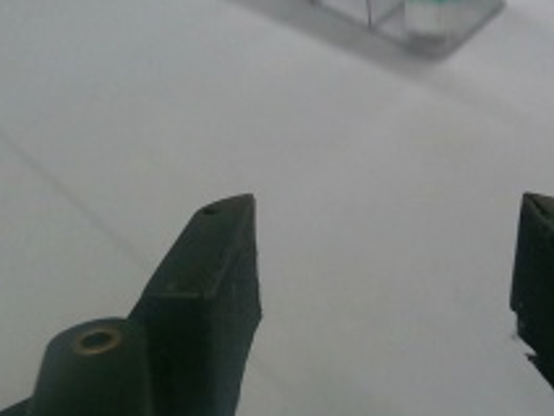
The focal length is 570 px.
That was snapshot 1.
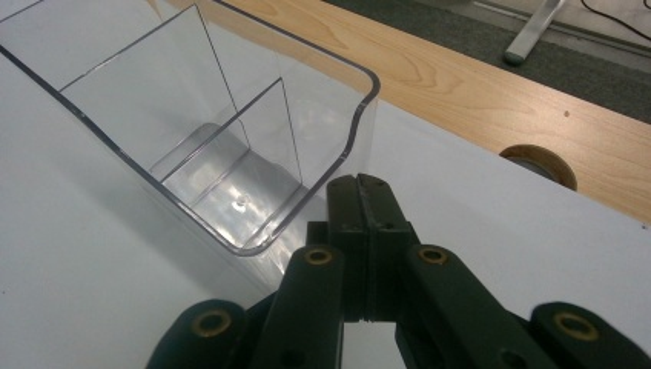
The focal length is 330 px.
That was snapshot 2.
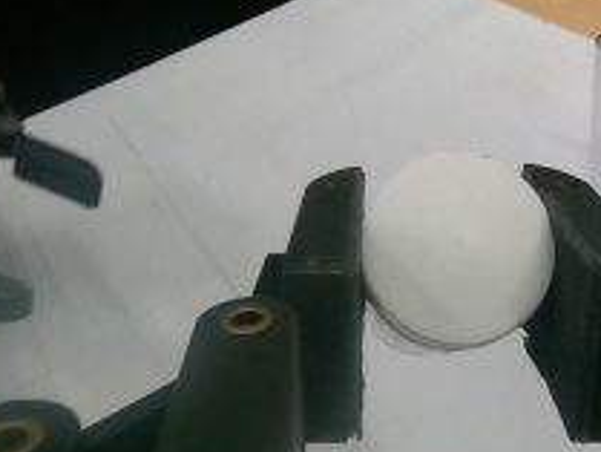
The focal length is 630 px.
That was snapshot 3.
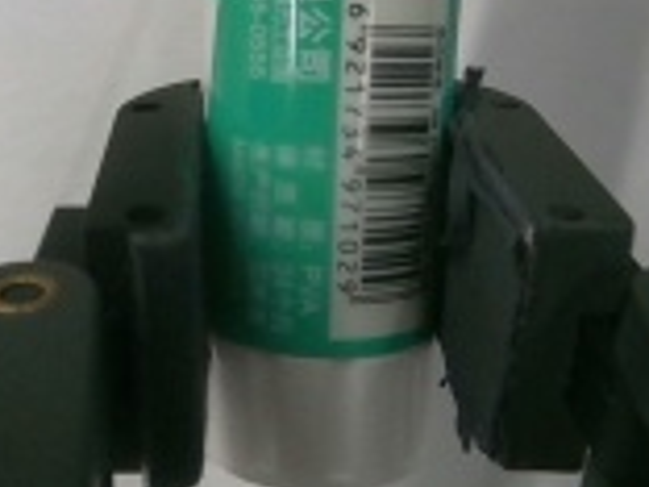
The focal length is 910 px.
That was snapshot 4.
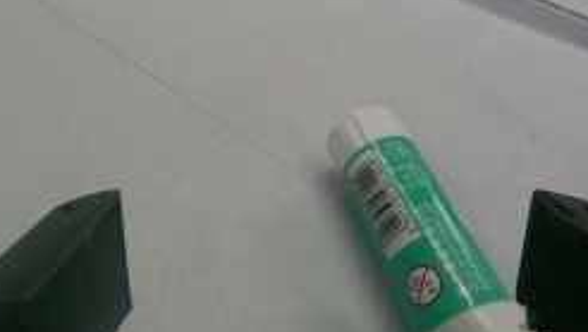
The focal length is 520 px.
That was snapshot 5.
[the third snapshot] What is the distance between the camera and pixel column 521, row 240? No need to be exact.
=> Estimated at 8 cm.
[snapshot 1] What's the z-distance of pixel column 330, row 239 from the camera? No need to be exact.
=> Roughly 21 cm from the viewpoint.
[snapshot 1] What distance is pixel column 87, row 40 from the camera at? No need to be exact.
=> Somewhere near 32 cm.
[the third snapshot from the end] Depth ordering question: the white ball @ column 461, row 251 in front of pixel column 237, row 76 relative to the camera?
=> yes
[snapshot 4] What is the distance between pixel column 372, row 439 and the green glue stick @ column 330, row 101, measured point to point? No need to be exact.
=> ~3 cm
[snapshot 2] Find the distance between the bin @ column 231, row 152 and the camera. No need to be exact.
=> I'd estimate 21 cm.
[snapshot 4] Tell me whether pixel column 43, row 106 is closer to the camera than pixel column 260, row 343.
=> no
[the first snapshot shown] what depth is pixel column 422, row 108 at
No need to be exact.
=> Maybe 24 cm.
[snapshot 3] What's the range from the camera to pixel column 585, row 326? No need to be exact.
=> It's roughly 7 cm from the lens.
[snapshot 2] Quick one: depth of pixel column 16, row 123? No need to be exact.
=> It's about 23 cm away.
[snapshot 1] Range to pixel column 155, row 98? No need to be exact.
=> Approximately 28 cm.
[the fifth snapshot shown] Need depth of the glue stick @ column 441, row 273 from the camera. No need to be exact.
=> Maybe 13 cm.
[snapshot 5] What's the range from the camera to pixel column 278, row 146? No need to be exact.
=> It's about 19 cm away.
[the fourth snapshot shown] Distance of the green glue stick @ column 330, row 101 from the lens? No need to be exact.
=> Maybe 8 cm.
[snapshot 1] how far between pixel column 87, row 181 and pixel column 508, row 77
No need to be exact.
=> Somewhere around 19 cm.
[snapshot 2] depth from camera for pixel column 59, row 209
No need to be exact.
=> Somewhere near 19 cm.
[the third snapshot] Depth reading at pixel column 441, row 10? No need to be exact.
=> About 48 cm.
